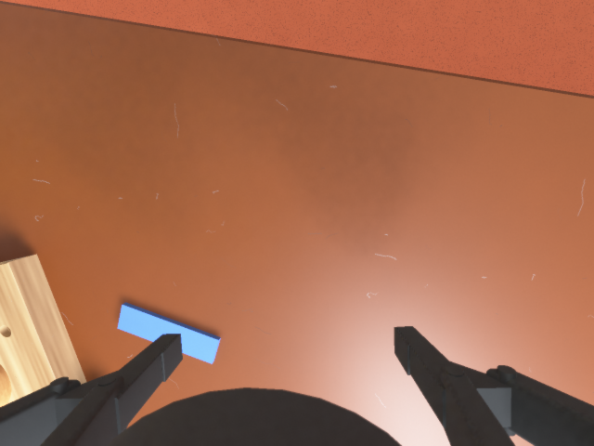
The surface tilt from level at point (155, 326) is 0 deg.
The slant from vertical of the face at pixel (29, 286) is 0 deg.
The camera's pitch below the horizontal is 77 deg.
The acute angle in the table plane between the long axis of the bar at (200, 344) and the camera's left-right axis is 18 deg.
